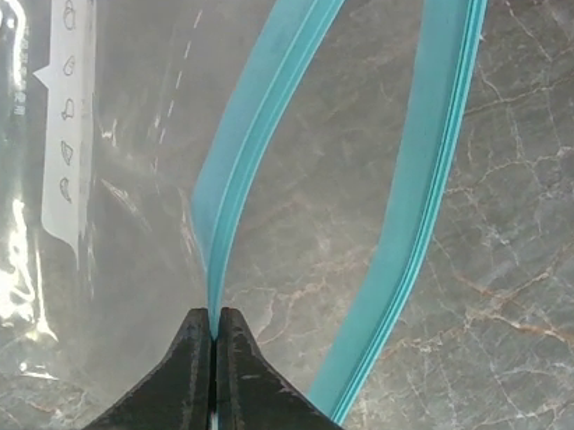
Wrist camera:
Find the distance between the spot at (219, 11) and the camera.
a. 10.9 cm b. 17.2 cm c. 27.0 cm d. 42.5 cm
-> c
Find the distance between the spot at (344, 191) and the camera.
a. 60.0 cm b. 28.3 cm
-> b
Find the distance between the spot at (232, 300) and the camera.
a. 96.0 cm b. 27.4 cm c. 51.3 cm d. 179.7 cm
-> b
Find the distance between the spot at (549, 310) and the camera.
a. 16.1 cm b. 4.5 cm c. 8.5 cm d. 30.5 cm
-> d
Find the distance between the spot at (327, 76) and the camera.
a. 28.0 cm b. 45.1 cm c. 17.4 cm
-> a
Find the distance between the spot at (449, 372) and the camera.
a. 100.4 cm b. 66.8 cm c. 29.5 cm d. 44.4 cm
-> c
